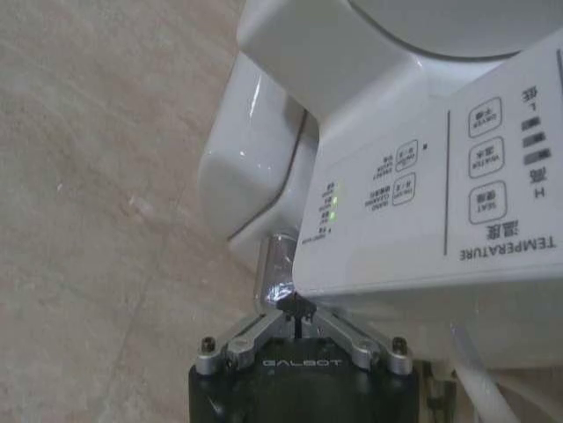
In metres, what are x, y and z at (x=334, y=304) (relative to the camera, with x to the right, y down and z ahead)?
(0.028, 0.036, 0.156)

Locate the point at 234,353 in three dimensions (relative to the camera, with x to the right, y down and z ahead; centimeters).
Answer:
(-2.0, 4.2, 11.5)

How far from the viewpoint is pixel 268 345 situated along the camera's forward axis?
0.128m

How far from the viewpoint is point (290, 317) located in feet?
0.512

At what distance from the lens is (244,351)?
0.116 metres

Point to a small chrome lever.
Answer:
(275, 274)

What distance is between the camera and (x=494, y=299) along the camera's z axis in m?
0.098

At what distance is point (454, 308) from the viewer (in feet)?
0.386

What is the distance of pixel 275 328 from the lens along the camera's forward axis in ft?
0.468

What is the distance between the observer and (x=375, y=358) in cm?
11.5

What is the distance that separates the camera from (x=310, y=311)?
159 millimetres
